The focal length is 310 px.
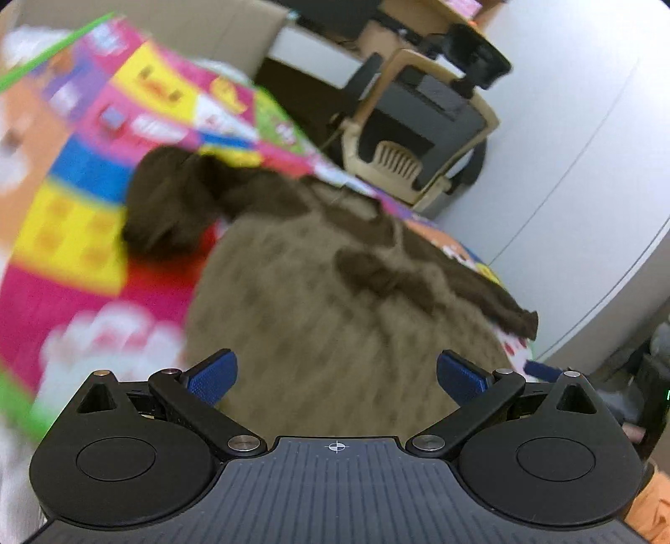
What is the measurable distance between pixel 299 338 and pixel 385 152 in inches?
38.09

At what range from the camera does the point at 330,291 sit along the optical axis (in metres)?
0.272

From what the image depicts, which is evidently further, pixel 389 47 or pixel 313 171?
pixel 389 47

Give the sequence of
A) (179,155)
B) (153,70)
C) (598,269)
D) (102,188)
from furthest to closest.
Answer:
(598,269)
(153,70)
(179,155)
(102,188)

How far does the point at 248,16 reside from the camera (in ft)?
2.726

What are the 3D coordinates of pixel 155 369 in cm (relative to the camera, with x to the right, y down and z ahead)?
(-10.7, 5.3, 15.3)

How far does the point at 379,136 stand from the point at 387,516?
3.642ft

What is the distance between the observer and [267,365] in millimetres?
192

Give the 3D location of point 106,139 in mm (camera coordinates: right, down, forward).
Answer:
(-258, -153, 249)

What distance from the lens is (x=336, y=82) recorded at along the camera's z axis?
1135mm

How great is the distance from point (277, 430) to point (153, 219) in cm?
17.2

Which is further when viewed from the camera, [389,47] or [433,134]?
[389,47]

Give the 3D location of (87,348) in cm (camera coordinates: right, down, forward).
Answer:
(-14.2, 3.9, 13.0)

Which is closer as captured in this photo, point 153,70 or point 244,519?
point 244,519

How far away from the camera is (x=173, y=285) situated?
20.3 centimetres

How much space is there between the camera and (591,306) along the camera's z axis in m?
0.616

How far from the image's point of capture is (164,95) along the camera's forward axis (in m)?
0.424

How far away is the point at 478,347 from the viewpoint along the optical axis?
356mm

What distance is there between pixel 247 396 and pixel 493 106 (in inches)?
55.56

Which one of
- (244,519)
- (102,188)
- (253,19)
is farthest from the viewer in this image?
(253,19)

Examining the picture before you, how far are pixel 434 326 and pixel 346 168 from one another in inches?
31.55

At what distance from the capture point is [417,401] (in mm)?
248

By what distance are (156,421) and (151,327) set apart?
0.435ft
